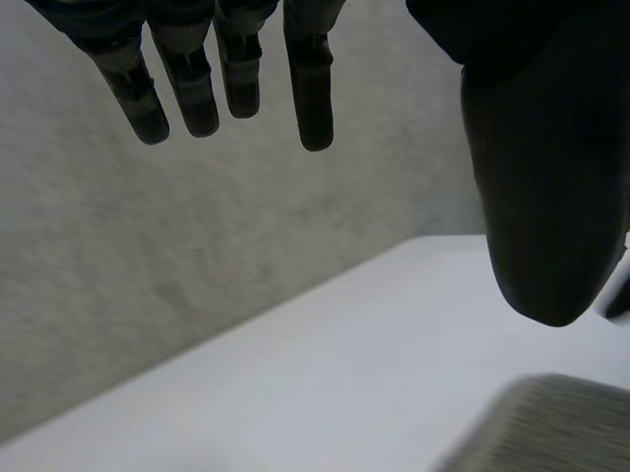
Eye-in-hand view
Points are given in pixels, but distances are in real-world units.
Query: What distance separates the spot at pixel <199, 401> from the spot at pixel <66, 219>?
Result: Approximately 318 millimeters
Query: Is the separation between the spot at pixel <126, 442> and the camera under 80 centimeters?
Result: Yes
